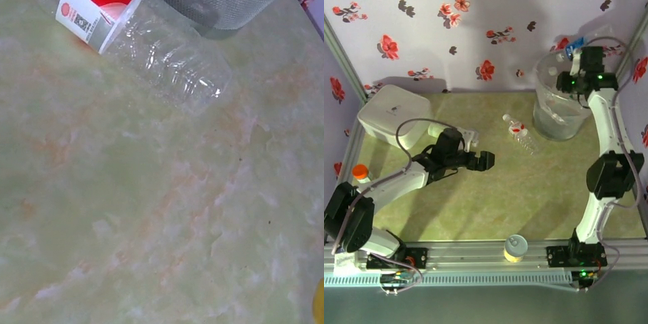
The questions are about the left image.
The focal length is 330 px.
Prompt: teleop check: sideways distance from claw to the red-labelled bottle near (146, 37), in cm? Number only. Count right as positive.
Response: -0.5

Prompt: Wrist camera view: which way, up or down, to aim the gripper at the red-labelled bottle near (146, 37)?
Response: up

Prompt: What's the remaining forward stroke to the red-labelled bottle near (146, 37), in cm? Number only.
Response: 21.3

